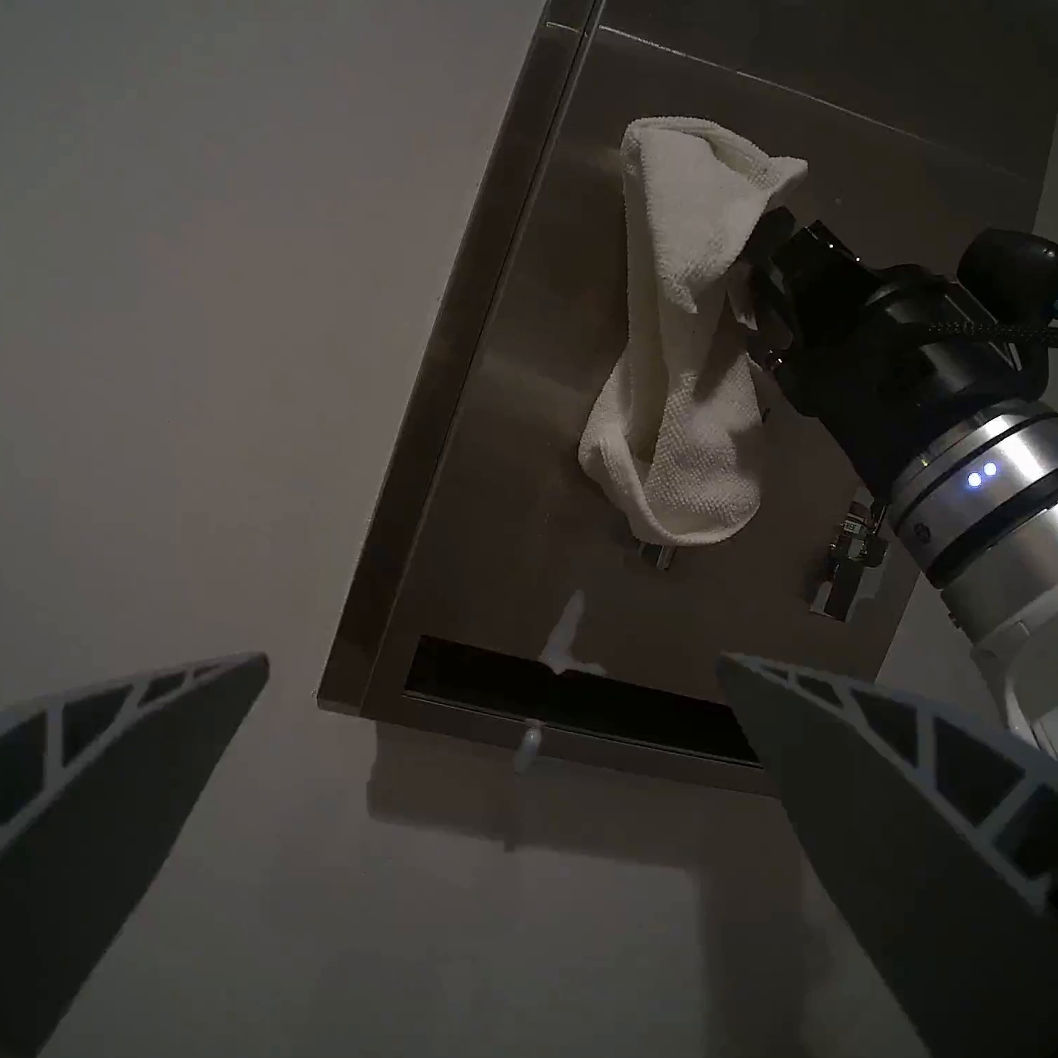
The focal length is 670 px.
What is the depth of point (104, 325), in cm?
36.5
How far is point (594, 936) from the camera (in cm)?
47.4
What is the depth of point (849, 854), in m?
0.077
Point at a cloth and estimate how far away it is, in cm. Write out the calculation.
Position in the image: (672, 349)
Endpoints: (658, 544), (719, 125)
Apparent size = √((719 − 658)² + (544 − 125)²) = 423 px
True size ≈ 20.4 cm
Depth = focal length × true size ÷ apparent size = 670 × 20.4 ÷ 423 = 32.3 cm
